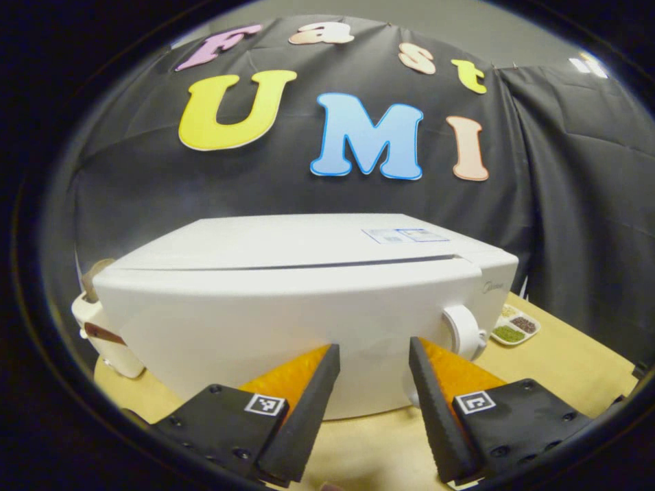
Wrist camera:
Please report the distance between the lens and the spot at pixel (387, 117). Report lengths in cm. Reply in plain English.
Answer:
Roughly 56.5 cm from the viewpoint.
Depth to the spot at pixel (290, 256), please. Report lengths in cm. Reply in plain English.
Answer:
Close to 17.1 cm.
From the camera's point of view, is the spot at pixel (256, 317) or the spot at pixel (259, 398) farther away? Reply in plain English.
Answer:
The spot at pixel (256, 317) is further.
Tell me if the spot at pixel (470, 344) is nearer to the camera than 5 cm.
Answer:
Nope
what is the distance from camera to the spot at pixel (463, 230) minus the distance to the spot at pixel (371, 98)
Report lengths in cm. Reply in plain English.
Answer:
15.6 cm farther.
